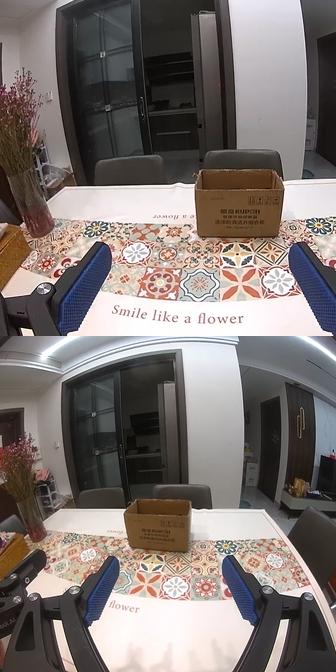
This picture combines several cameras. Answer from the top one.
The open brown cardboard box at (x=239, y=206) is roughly 22.9 cm across.
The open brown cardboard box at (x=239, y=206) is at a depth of 54.5 cm.
